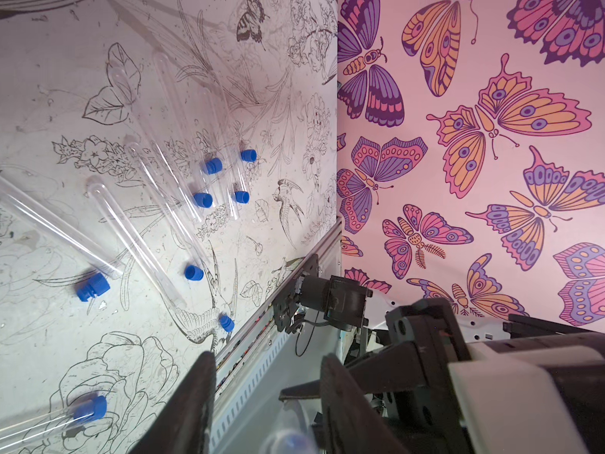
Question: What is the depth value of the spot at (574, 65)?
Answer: The spot at (574, 65) has a depth from the camera of 51.6 cm.

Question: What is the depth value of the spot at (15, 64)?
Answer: The spot at (15, 64) has a depth from the camera of 13.8 cm.

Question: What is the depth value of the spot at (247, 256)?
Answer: The spot at (247, 256) has a depth from the camera of 38.9 cm.

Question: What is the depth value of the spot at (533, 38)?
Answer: The spot at (533, 38) has a depth from the camera of 52.1 cm.

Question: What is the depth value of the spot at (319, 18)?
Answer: The spot at (319, 18) has a depth from the camera of 51.8 cm.

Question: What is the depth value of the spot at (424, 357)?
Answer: The spot at (424, 357) has a depth from the camera of 15.0 cm.

